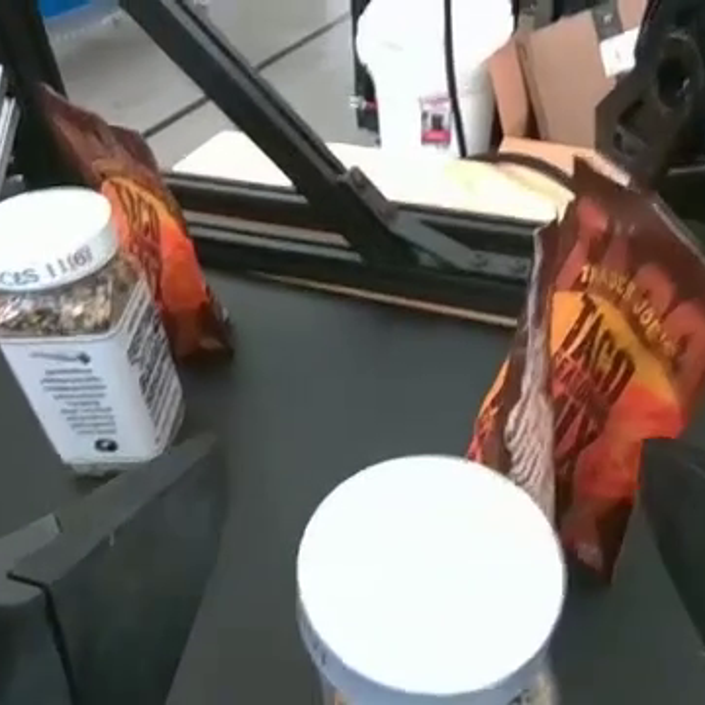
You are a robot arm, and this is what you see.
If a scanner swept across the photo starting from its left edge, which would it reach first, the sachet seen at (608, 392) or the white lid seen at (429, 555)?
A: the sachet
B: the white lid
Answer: B
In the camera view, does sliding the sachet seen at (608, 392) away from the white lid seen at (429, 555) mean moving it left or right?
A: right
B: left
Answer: A
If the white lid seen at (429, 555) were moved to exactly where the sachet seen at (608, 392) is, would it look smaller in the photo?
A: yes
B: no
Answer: A
